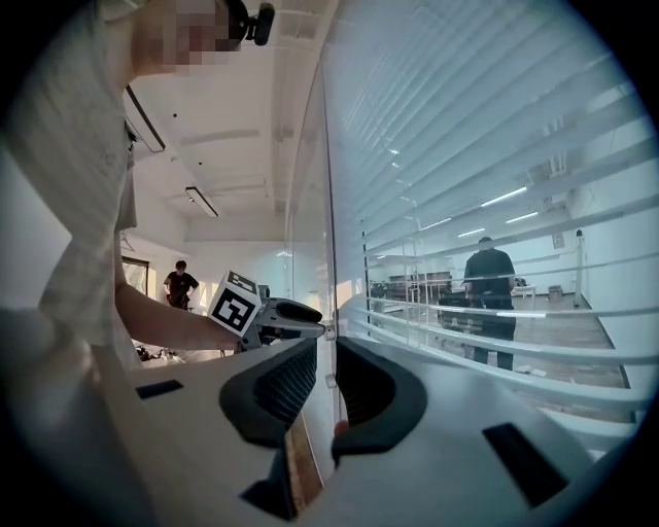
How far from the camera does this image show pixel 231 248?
406.0 centimetres

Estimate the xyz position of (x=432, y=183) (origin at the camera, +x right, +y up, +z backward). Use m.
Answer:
(0.114, 0.084, -0.138)

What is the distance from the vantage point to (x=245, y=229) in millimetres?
4219

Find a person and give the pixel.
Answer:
[493,300]

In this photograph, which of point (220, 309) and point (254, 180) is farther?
point (254, 180)

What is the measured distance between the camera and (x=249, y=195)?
349.9cm

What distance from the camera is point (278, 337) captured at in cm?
24.1

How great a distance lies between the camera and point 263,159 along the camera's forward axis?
243.8 centimetres

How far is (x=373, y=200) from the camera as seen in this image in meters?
0.242

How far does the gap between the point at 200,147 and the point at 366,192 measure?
10.610 feet

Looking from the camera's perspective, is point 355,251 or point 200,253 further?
point 200,253

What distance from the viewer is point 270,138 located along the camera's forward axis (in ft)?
6.383

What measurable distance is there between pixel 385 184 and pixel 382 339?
0.233 m

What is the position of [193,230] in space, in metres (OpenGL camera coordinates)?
(-4.022, 0.950, -3.758)

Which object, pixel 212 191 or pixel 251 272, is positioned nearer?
pixel 212 191

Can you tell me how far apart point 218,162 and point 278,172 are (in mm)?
1195

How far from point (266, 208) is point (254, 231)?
74.4 cm

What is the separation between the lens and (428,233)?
0.492ft
